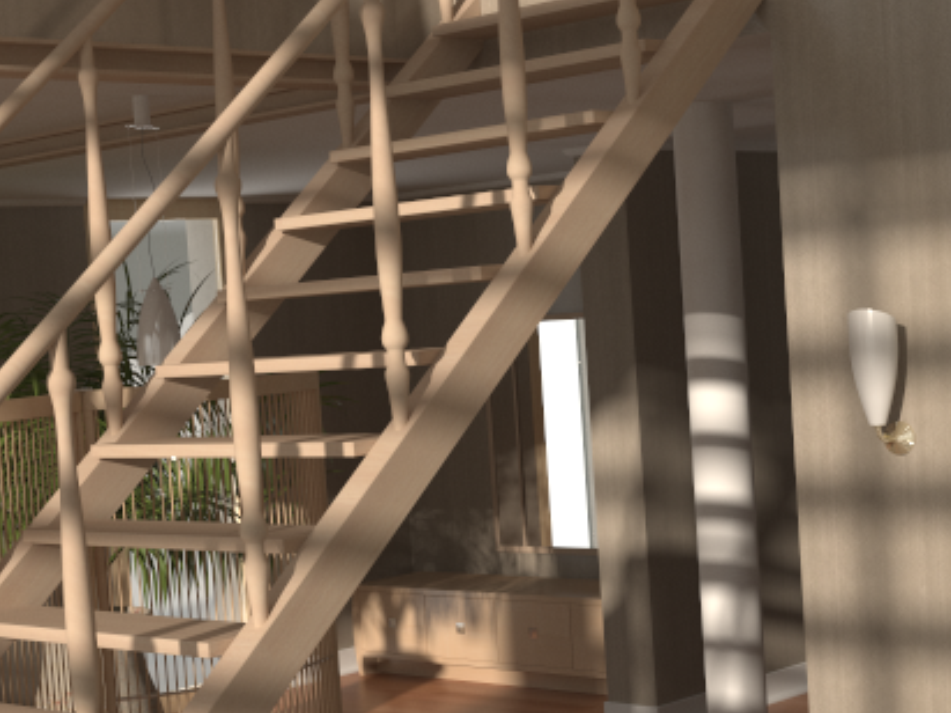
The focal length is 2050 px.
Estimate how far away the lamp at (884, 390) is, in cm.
482.7
